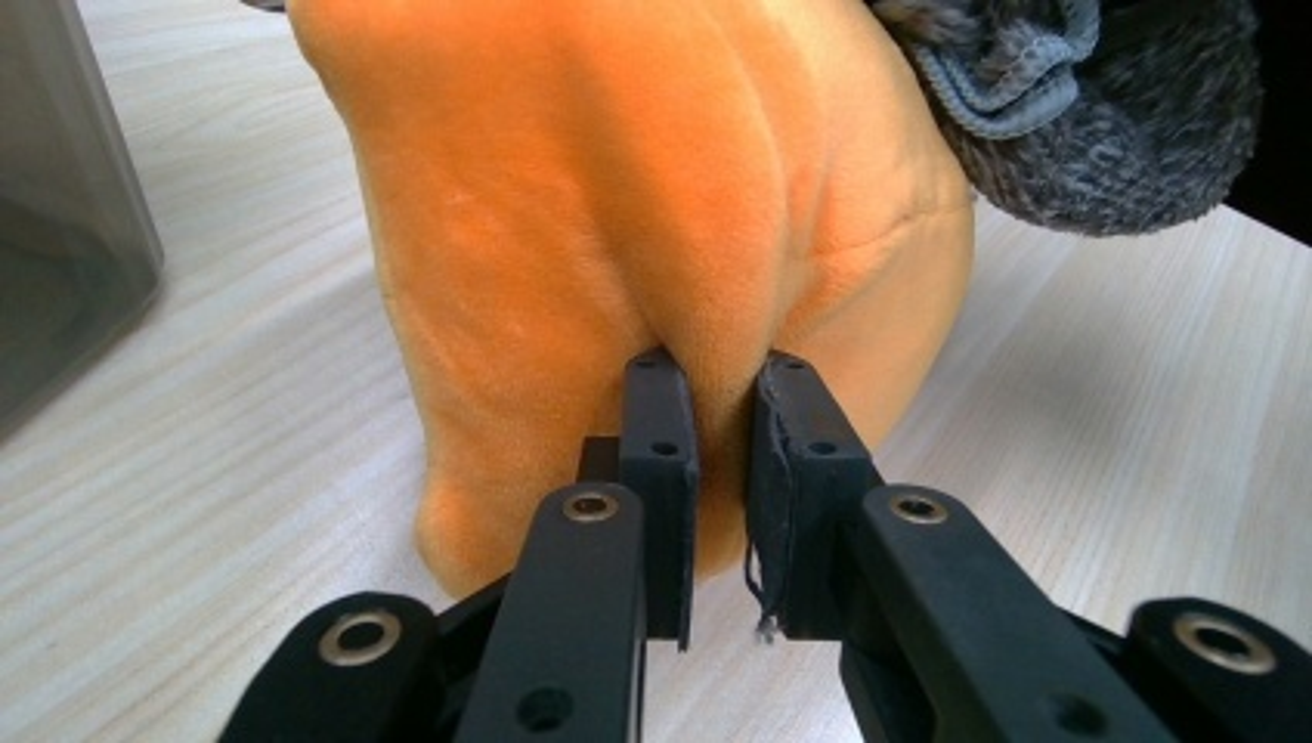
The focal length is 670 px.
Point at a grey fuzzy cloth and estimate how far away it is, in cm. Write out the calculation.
Location: (1096, 97)
Edge pixels: (939, 117), (1257, 117)
Size in pixels = 1257 − 939 = 318 px
Actual size ≈ 6.4 cm
Distance = focal length × actual size ÷ size in pixels = 670 × 6.4 ÷ 318 = 13.5 cm
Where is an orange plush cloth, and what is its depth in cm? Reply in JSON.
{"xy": [663, 174], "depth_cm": 8.4}
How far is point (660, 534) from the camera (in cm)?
7.6
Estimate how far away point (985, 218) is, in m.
0.282
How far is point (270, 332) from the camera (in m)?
0.180
